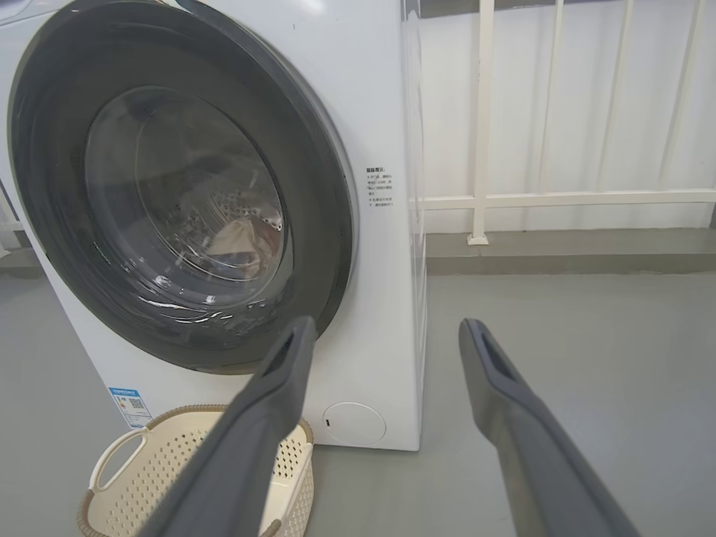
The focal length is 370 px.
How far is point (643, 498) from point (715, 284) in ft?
2.833

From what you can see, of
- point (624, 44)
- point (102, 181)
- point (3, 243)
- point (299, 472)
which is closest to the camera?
point (299, 472)

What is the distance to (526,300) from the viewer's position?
1042mm

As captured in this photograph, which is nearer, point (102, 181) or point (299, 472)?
point (299, 472)

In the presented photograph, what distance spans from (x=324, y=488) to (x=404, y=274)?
37.9cm

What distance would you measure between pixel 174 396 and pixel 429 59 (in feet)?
3.503

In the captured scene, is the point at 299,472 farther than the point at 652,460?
No

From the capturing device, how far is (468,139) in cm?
112.1

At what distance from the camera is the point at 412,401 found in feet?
1.807

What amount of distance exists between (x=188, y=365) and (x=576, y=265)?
1165 mm

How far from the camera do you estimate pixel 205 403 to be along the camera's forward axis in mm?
638

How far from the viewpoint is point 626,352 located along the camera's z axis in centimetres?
78.9

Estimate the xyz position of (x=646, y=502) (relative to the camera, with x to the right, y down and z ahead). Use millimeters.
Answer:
(414, 337, 490)

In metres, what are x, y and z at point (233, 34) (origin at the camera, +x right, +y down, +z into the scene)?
(-0.120, -0.225, 0.351)

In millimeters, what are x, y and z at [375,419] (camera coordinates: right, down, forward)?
(29, 240, 580)

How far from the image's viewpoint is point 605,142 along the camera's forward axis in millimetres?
1086

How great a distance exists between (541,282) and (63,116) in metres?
1.186

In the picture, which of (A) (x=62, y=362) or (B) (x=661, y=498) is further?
(A) (x=62, y=362)

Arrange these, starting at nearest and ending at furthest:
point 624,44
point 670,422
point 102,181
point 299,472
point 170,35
point 170,35 < point 299,472 < point 102,181 < point 670,422 < point 624,44

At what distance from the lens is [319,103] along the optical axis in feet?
1.282

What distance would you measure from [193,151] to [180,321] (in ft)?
0.795

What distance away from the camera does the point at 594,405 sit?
667mm

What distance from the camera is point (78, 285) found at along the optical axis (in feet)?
1.756
